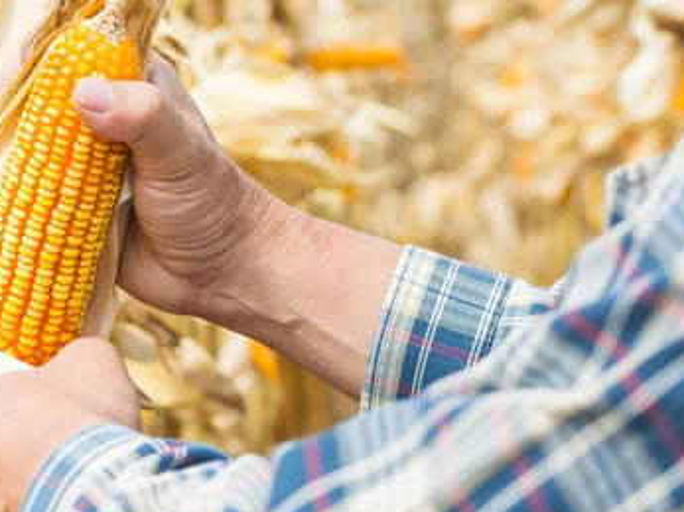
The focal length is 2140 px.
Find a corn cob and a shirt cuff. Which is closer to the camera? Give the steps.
Corn cob: pixel (50, 201), depth ≈ 109.2 cm
Shirt cuff: pixel (69, 497), depth ≈ 91.4 cm
Depths: 91.4 < 109.2
Closer: shirt cuff
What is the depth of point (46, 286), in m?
1.10
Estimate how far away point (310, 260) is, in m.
1.28
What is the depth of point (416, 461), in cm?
85.9
